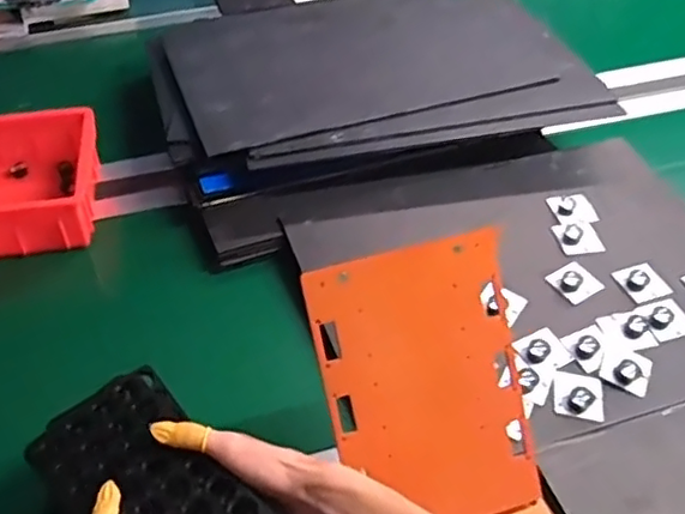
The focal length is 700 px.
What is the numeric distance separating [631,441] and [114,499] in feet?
1.52

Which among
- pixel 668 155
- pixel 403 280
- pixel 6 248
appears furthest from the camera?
pixel 668 155

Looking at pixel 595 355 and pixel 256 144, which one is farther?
pixel 256 144

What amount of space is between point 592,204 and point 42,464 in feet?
2.18

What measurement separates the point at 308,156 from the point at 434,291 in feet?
1.15

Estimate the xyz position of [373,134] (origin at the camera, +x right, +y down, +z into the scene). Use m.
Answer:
(0.039, -0.159, 0.911)

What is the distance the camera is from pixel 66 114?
93.5 centimetres

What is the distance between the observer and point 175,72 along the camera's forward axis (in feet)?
3.17

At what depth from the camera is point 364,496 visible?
500 mm

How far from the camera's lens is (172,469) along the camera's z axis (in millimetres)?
520

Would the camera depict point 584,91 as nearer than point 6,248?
No

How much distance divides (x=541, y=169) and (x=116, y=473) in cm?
70.5

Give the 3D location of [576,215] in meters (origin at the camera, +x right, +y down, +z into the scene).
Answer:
(0.274, -0.051, 0.862)

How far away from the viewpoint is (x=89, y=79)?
4.360ft

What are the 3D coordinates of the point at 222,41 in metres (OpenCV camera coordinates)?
(-0.174, -0.314, 0.996)

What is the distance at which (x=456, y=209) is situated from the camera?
2.772 ft

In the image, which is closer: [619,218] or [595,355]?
[595,355]

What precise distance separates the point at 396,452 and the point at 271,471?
11.4 cm

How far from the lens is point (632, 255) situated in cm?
82.6

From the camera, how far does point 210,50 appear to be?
0.98 meters

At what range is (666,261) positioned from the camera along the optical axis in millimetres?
819

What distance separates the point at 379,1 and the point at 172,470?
0.80m

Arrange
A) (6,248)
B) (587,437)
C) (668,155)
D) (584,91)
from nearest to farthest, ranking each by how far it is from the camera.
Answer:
1. (587,437)
2. (6,248)
3. (584,91)
4. (668,155)
